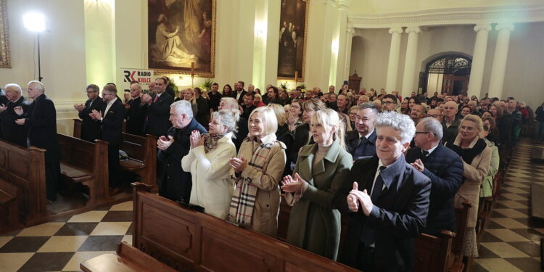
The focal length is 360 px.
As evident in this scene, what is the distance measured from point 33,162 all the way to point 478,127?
5.42 meters

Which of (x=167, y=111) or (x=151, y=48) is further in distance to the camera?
(x=151, y=48)

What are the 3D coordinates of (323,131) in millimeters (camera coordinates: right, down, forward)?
(364, -31, 2527)

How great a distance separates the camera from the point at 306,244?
255 centimetres

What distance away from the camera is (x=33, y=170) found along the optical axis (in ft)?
15.3

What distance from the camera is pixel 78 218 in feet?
16.3

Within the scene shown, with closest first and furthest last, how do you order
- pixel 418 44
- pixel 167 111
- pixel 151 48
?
pixel 167 111 → pixel 151 48 → pixel 418 44

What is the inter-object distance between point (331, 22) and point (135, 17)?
10.6m

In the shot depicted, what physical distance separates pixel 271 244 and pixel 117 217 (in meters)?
3.47

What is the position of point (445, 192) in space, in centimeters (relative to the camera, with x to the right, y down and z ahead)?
(138, 45, 282)

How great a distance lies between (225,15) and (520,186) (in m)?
9.96

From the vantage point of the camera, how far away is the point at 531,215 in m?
6.07

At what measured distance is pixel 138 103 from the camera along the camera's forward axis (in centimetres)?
678

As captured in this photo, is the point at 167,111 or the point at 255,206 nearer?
the point at 255,206

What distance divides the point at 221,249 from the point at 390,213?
1.34 metres

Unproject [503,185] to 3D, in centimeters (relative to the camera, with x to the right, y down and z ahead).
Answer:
(534, 114, 819)

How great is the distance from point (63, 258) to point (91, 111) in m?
2.67

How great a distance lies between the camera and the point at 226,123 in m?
3.15

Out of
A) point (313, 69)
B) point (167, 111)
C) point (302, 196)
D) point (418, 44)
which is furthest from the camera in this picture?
point (418, 44)

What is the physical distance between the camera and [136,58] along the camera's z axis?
923cm

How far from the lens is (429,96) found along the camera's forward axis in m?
20.9

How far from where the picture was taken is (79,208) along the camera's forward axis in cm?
518

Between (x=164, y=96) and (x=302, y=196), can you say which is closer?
(x=302, y=196)
